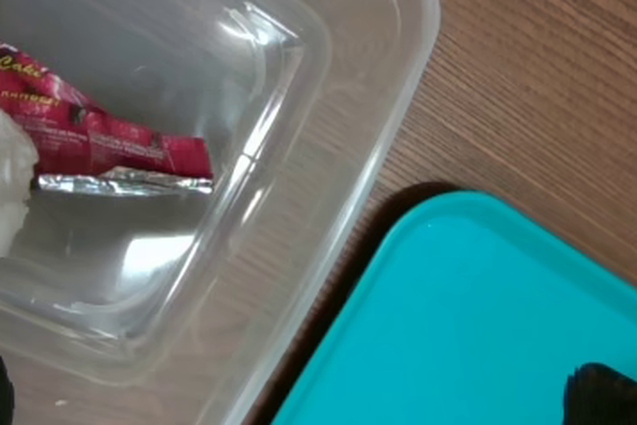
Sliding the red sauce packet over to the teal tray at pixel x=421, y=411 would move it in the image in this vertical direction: down.
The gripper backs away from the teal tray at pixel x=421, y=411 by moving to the left.
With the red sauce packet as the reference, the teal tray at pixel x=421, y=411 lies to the right in the picture.
